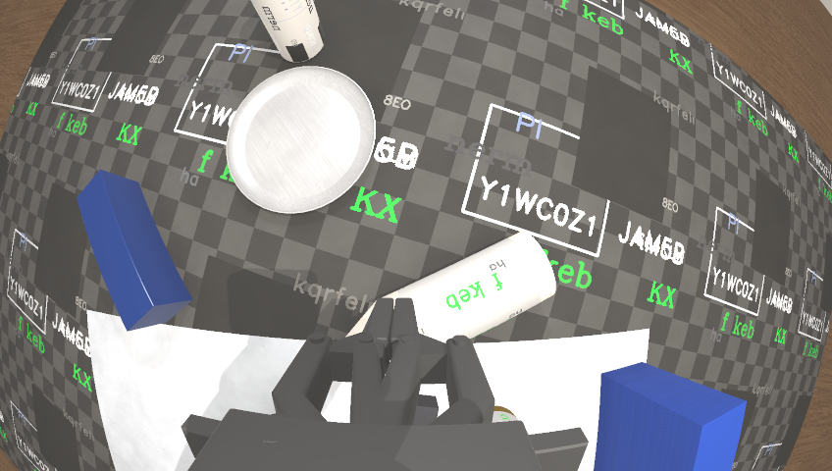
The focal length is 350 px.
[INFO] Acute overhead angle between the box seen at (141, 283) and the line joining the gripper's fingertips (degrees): 54
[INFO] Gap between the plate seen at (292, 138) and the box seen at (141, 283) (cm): 11.5
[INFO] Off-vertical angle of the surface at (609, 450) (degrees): 0
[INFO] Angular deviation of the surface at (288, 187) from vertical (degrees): 90
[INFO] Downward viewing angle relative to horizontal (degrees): 85
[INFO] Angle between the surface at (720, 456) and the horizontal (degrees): 0
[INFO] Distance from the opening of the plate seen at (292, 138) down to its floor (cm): 1.2
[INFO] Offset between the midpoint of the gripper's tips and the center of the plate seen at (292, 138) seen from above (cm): 17.3
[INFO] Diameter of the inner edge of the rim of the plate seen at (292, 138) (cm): 15.2
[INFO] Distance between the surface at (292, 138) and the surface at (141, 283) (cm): 20.3
